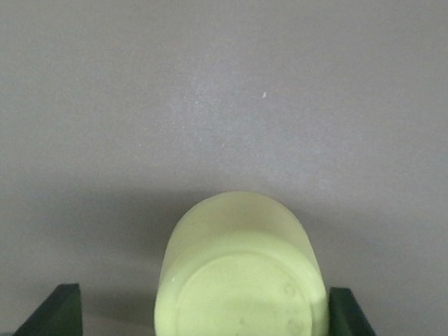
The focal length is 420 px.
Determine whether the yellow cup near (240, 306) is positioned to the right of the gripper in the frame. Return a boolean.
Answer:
True
